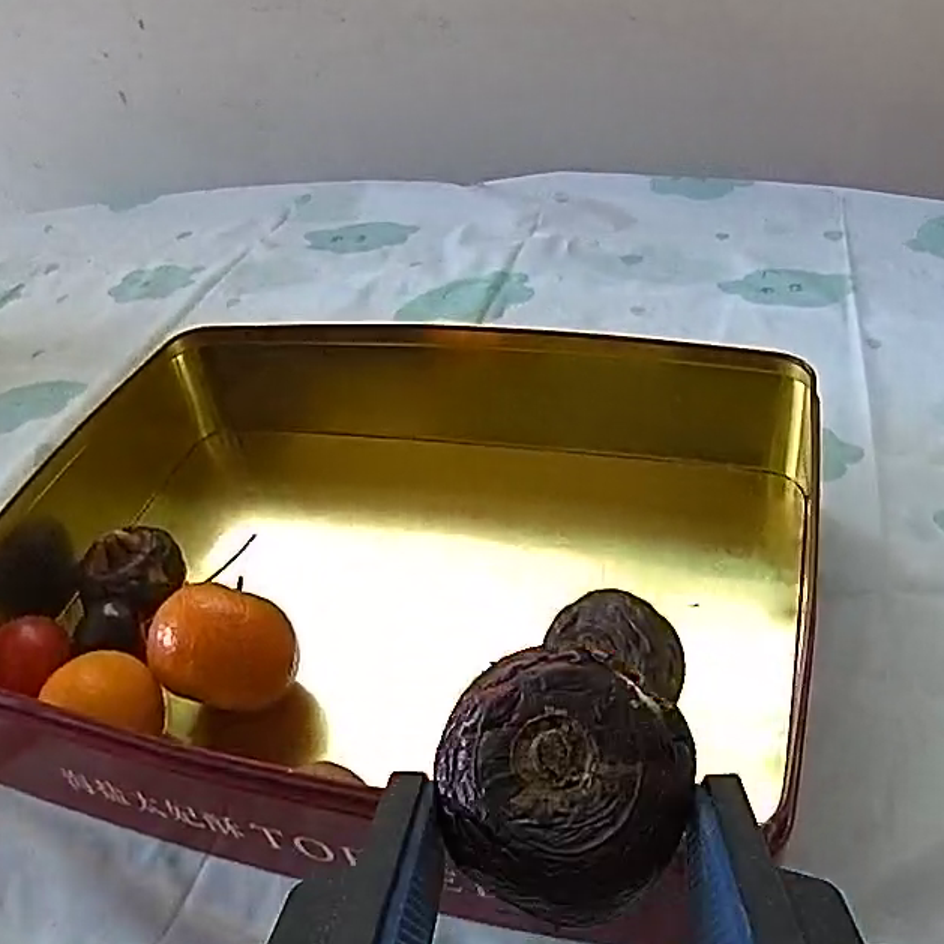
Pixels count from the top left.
To grasp the dark shrivelled fruit located at (563,775), what opening width is needed? No need to be exact.
3 centimetres.
What's the length of the vector from the dark shrivelled fruit located at (563,775) to the orange located at (104,686)? No need to be exact.
16 centimetres.
whats closer to the camera the orange located at (104,686) or the dark shrivelled fruit located at (563,775)
The dark shrivelled fruit.
